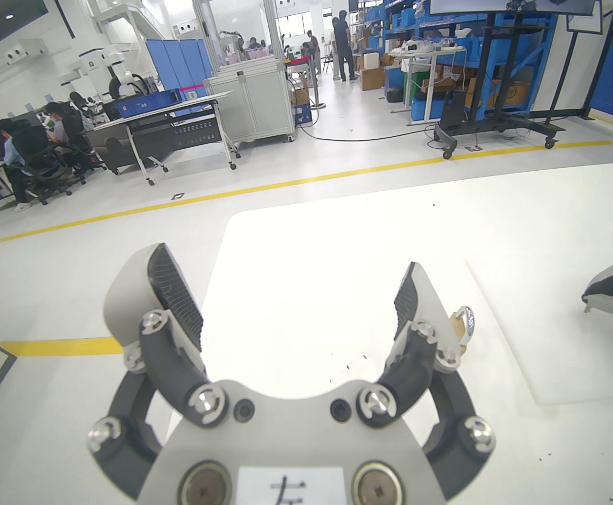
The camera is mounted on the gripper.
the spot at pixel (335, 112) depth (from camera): 371.0cm
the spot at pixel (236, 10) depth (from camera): 268.8cm
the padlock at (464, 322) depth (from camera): 24.0cm
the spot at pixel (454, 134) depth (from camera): 207.6cm
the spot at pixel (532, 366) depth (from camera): 22.7cm
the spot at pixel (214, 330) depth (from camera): 32.7cm
